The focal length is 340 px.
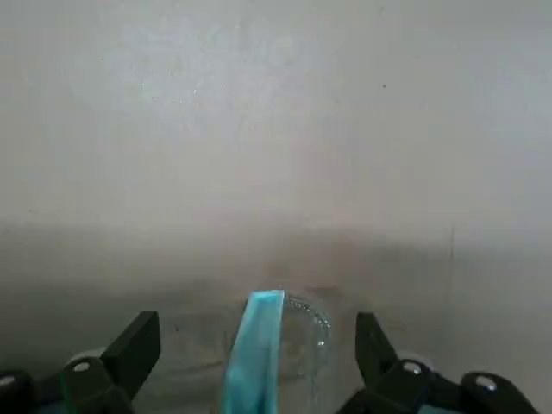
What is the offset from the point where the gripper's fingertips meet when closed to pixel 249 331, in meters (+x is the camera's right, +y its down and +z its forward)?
(-0.008, 0.019, 0.038)

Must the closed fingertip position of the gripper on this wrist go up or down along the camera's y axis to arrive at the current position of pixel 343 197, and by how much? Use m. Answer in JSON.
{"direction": "up", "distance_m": 0.061}

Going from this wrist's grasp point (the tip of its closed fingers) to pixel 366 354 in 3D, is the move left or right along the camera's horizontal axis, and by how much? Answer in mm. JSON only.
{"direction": "right", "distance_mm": 41}

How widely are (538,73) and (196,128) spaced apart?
245mm

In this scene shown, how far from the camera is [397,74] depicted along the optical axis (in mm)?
236

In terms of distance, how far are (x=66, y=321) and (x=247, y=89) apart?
242 millimetres

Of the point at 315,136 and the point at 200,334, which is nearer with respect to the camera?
the point at 315,136

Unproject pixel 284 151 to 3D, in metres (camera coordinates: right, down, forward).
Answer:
(0.005, -0.045, 0.249)

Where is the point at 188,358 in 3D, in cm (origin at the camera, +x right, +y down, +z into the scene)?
(-7.4, 12.2, 27.7)

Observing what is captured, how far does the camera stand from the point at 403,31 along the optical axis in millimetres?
232

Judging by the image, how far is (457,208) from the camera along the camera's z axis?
0.805ft

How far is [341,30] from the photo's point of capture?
23.5cm

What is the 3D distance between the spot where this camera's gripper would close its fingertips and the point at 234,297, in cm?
11.5

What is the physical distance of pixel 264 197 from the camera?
255 millimetres

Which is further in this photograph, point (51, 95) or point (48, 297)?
point (48, 297)

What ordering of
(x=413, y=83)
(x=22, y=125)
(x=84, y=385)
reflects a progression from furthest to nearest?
(x=22, y=125)
(x=413, y=83)
(x=84, y=385)

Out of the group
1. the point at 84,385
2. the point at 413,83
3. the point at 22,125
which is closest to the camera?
the point at 84,385

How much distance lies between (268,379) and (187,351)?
118mm

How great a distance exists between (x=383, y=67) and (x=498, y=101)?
0.278 feet

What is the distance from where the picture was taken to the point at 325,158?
24.8cm

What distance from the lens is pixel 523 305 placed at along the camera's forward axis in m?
0.251

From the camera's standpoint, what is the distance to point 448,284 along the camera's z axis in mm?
253

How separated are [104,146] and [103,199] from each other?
0.042m

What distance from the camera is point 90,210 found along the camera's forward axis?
0.266 meters

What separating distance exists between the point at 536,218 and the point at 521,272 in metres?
0.042

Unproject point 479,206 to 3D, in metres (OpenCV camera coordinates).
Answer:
(0.148, -0.004, 0.244)
